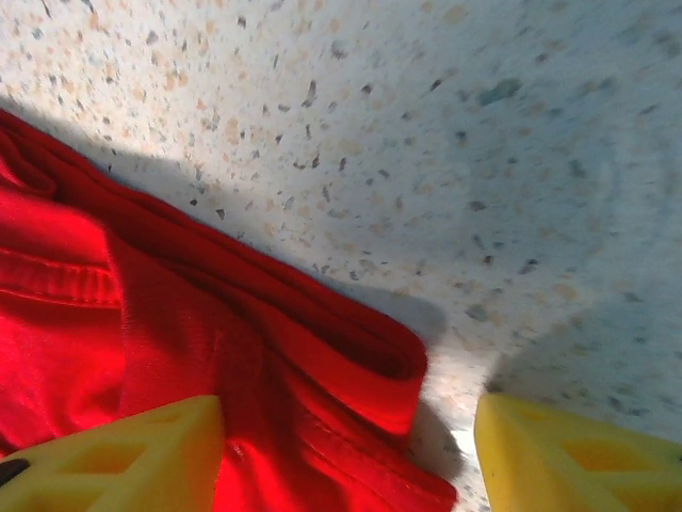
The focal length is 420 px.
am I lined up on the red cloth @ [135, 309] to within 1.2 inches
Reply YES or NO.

NO

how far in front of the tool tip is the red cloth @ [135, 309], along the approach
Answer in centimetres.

1.1 centimetres

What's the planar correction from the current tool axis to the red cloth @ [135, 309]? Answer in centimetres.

left: 4.8 centimetres, then up: 2.1 centimetres

